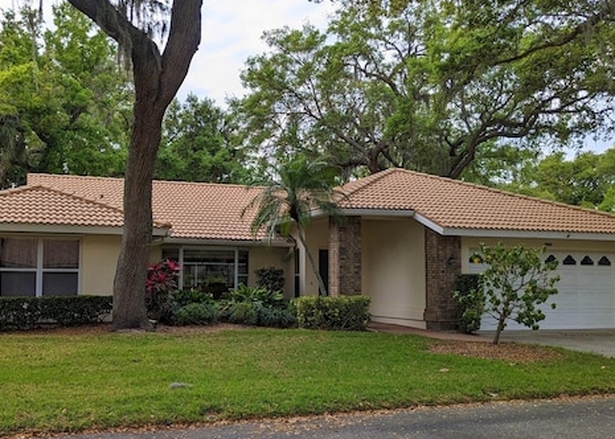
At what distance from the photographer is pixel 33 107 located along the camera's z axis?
27002mm

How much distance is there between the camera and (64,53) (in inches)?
1175

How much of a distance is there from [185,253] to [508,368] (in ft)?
38.1

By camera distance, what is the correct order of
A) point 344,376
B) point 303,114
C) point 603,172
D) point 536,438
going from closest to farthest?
point 536,438 < point 344,376 < point 303,114 < point 603,172

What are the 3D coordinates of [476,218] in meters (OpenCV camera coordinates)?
(4.44, -0.01, 16.20)

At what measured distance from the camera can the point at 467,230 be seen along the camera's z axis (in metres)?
15.3

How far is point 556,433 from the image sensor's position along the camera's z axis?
6.32 metres

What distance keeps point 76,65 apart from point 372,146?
15.5 meters

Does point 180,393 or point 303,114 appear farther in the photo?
point 303,114

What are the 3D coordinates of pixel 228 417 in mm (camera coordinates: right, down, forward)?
(-865, 2154, 6505)

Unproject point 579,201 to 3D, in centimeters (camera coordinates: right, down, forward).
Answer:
(1872, -121, 4289)

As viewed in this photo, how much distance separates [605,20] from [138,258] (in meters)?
11.0

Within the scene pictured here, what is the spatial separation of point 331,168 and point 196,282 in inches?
257

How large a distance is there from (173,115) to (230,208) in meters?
20.3

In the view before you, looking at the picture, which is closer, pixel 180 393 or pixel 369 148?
pixel 180 393

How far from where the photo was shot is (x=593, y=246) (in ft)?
56.3

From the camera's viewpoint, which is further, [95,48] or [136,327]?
[95,48]

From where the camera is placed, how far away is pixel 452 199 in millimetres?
17711

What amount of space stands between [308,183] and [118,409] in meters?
9.22

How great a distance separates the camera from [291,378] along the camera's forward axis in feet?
27.7

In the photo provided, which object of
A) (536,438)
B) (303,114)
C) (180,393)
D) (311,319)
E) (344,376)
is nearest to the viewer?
(536,438)

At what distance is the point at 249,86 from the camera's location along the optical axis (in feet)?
96.4

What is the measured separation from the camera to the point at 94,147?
98.9 ft
